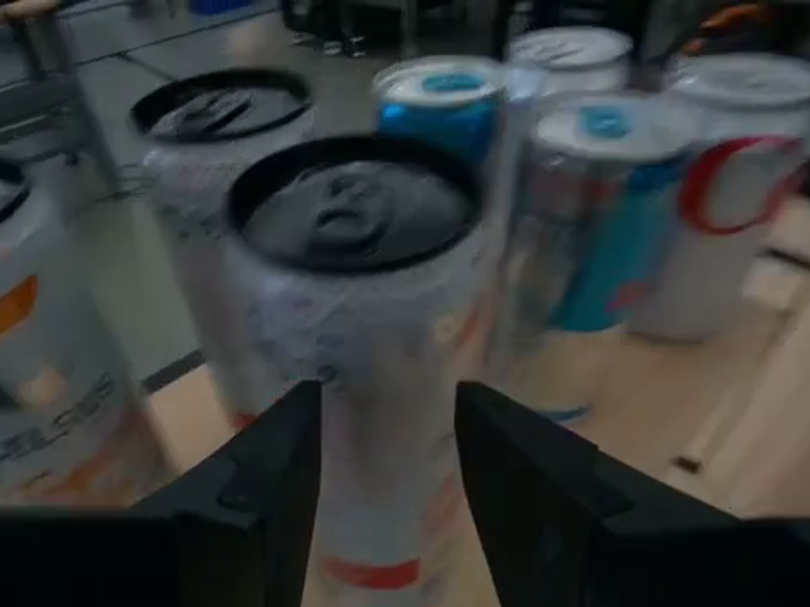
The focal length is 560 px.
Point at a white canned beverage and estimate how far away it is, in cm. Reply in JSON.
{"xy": [582, 52], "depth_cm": 26.0}
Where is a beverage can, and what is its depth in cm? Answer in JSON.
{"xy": [609, 140], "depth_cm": 17.0}
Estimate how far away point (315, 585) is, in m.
0.208
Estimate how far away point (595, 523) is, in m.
0.058
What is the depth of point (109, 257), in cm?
213.9
